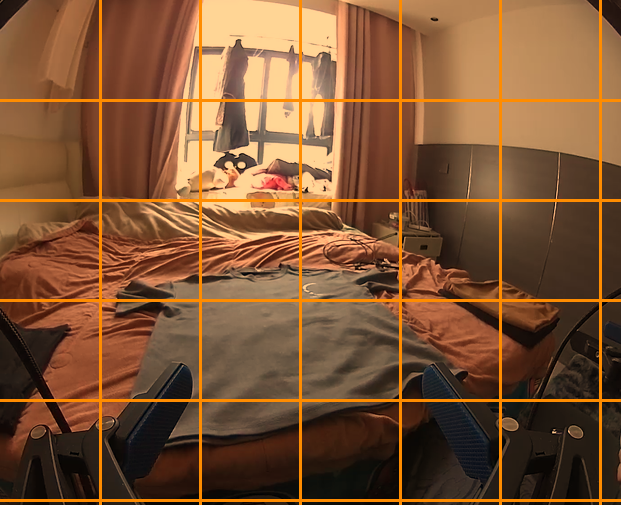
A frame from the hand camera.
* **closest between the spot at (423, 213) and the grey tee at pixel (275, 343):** the grey tee at pixel (275, 343)
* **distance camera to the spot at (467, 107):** 1.64 m
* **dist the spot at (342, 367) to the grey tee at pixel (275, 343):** 0.14 m
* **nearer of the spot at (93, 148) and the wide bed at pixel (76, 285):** the wide bed at pixel (76, 285)
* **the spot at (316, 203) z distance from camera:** 2.08 m
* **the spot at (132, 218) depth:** 1.18 m
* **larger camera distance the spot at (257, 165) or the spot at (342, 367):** the spot at (257, 165)
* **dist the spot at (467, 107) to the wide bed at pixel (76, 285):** 2.46 m
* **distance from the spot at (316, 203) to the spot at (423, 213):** 0.84 m
